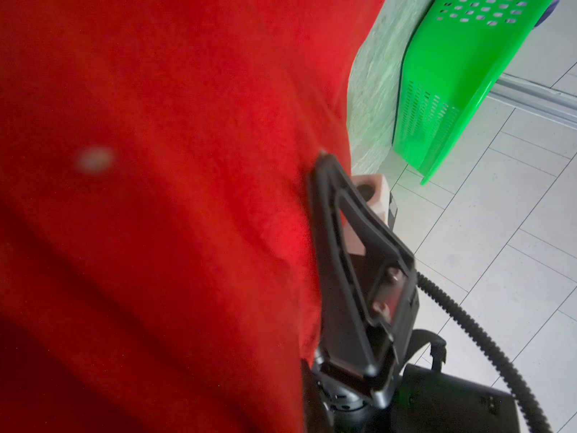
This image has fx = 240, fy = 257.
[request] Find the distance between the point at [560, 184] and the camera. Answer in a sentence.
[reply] The depth is 510mm.
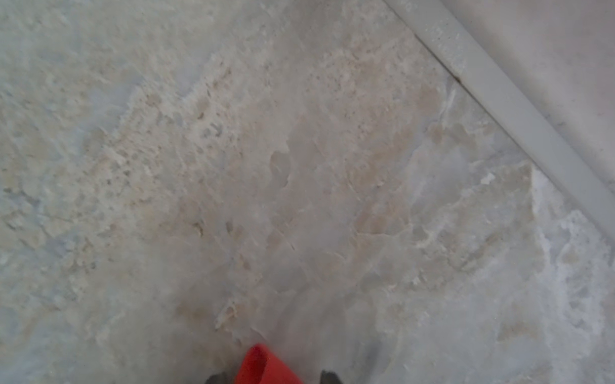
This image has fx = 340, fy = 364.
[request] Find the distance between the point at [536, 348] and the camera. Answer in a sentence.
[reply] The depth is 136mm.
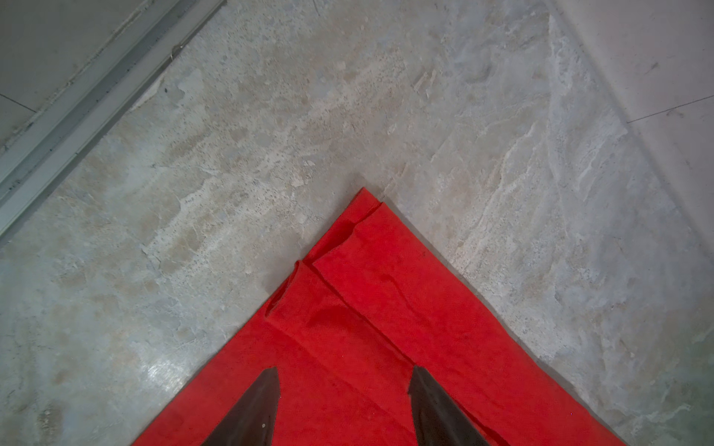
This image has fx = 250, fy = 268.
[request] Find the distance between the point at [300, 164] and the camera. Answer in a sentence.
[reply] The depth is 181mm.
